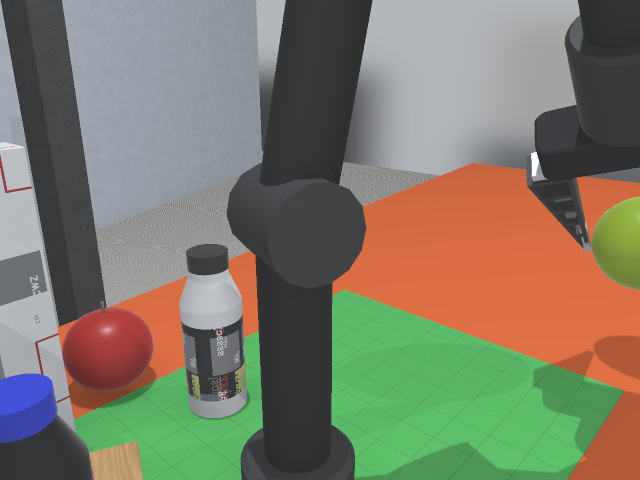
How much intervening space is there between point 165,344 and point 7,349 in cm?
19.2

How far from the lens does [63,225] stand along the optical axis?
184.8 centimetres

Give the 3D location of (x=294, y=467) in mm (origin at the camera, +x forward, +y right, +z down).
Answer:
(310, -15, 130)

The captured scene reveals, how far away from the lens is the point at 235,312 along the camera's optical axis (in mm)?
397

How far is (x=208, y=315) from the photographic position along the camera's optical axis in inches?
15.14

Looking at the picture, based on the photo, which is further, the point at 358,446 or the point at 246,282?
the point at 246,282

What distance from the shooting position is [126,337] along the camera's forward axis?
0.425 metres

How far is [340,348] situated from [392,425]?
0.117 metres

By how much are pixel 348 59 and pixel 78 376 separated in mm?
323

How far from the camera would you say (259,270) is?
280mm

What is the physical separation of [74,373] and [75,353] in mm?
17

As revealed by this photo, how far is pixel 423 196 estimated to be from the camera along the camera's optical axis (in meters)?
1.048

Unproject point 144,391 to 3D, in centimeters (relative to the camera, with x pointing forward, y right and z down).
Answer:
(44.6, -14.5, 12.5)

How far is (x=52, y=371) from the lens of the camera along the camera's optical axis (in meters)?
0.362

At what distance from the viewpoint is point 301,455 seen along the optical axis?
307 mm

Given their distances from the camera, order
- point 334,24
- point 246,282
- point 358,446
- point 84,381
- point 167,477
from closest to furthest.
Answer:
point 334,24, point 167,477, point 358,446, point 84,381, point 246,282

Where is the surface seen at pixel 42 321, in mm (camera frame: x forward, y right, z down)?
(350, -179, 53)

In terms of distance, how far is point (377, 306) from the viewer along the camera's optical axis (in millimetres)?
594

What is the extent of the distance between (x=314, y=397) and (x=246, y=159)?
16.248 feet

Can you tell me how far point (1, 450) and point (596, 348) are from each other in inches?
19.18

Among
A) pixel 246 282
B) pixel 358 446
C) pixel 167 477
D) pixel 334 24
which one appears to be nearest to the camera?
pixel 334 24

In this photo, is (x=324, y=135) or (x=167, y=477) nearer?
(x=324, y=135)

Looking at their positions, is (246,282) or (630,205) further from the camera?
(246,282)
